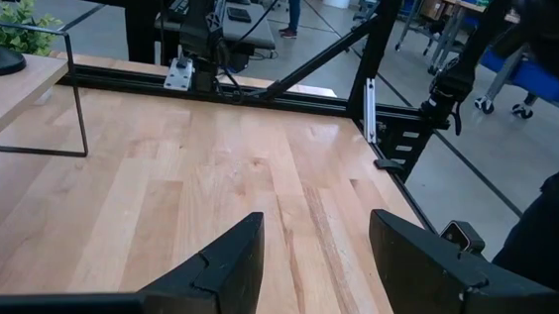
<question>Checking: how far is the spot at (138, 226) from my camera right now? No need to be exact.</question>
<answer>~16 inches</answer>
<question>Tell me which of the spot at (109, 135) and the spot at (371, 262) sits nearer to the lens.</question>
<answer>The spot at (371, 262)</answer>
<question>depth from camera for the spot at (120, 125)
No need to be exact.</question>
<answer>~23 inches</answer>
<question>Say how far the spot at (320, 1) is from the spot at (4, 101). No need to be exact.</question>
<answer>~253 inches</answer>
